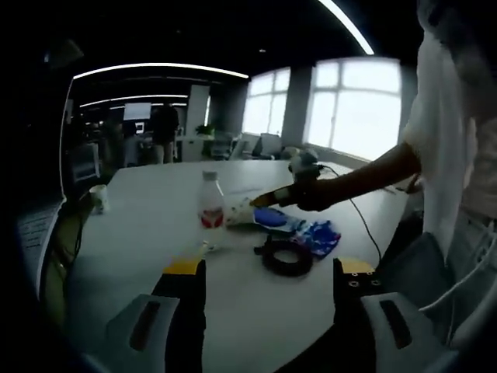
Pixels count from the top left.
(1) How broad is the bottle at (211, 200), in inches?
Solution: Looks like 2.0 in.
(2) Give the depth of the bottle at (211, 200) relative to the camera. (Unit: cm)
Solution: Around 29.7 cm.
